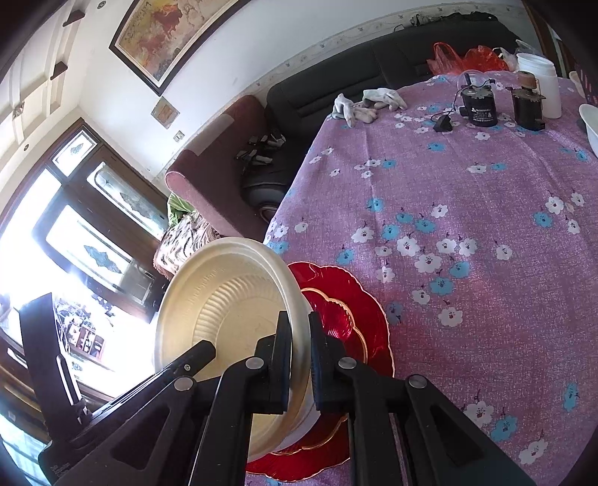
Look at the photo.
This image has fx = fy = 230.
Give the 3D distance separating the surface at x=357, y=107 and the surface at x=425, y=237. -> 39.5 cm
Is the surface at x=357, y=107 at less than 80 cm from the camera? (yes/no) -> yes
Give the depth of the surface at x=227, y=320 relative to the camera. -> 18.9 cm
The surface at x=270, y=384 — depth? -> 7.2 cm
